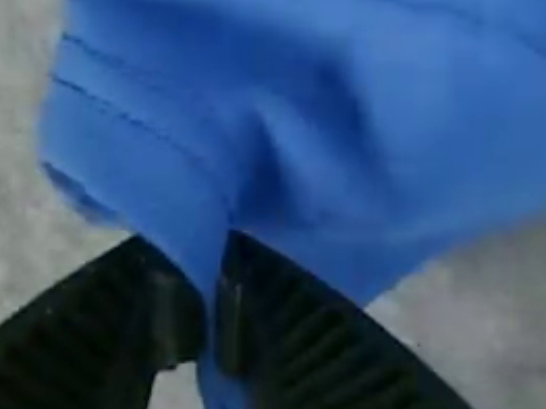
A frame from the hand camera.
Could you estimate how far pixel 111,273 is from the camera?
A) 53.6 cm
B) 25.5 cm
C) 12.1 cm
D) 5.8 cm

C) 12.1 cm

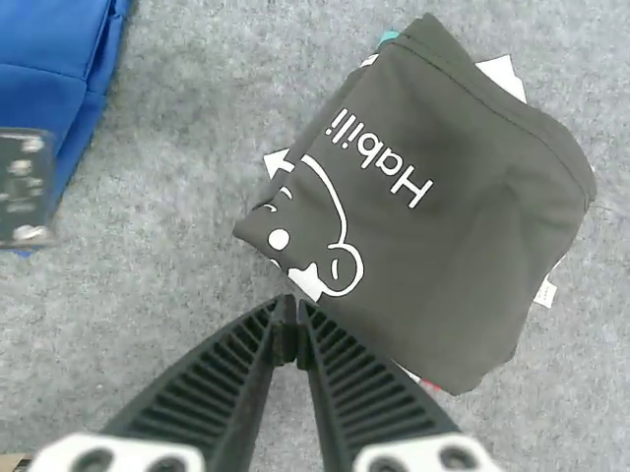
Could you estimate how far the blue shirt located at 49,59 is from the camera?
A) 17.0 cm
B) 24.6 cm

B) 24.6 cm

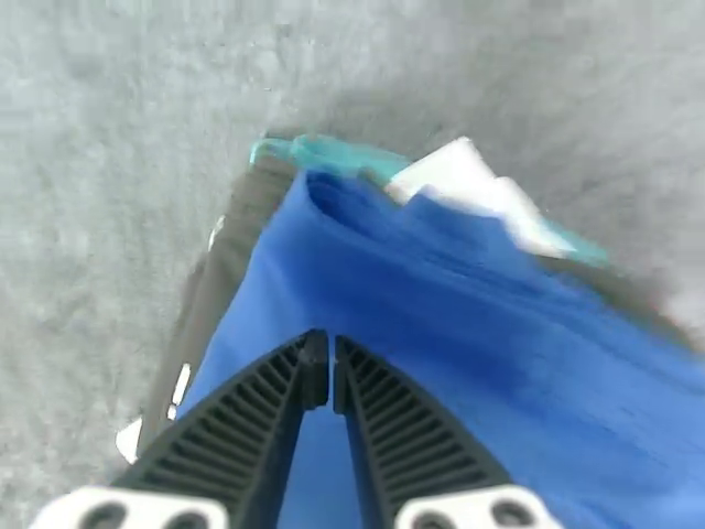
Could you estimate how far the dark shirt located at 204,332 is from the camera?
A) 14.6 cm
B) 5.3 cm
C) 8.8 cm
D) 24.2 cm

A) 14.6 cm

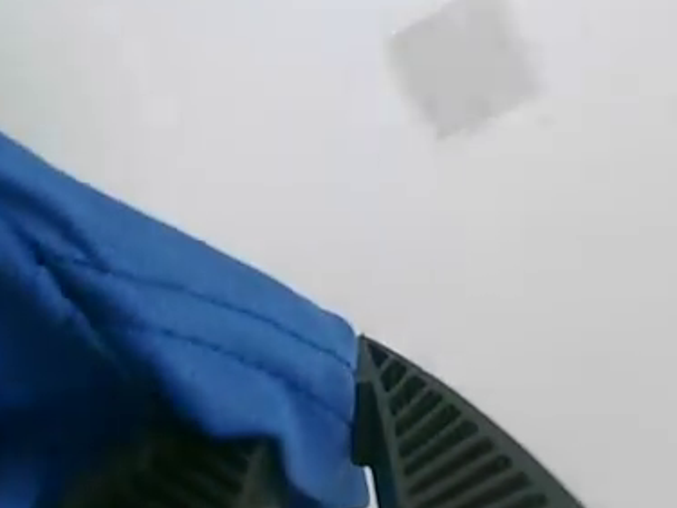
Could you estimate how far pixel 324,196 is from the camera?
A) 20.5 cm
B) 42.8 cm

B) 42.8 cm

